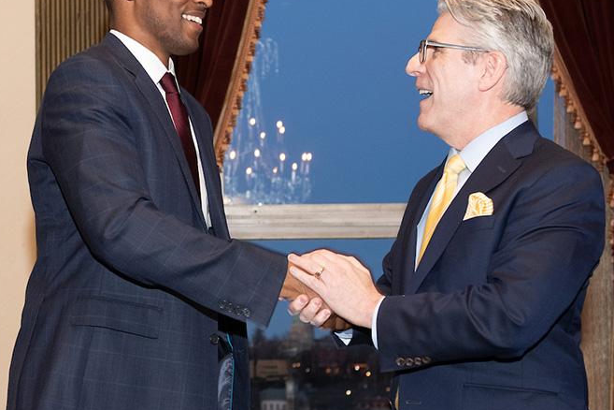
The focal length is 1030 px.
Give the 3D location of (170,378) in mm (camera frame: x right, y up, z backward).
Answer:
(-314, -399, -2388)

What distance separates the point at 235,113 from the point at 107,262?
2787 mm

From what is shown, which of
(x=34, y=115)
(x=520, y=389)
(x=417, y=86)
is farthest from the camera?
(x=34, y=115)

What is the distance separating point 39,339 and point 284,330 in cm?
298

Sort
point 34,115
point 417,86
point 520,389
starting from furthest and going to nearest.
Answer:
point 34,115
point 417,86
point 520,389

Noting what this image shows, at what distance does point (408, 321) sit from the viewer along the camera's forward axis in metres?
2.21

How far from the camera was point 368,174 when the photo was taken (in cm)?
543

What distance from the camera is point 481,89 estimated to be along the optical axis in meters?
2.49

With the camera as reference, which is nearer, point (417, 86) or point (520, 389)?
point (520, 389)

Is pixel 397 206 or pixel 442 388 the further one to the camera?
pixel 397 206

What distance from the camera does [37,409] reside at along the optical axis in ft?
7.54

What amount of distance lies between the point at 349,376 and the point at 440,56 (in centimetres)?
299

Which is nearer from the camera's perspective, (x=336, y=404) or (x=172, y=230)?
(x=172, y=230)

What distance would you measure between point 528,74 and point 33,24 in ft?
10.7

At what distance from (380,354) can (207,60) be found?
3.10m

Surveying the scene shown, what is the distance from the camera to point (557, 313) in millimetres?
2168

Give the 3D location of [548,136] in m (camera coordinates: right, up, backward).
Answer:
(1.27, 0.36, -5.39)

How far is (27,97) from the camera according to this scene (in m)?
5.03

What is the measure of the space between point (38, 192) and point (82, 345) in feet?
1.45

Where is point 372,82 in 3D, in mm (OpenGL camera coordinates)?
(351, 655, -5503)

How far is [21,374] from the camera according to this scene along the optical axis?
2419 mm

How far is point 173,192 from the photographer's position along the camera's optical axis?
8.33 feet

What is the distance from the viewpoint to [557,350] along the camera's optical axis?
2.24 metres
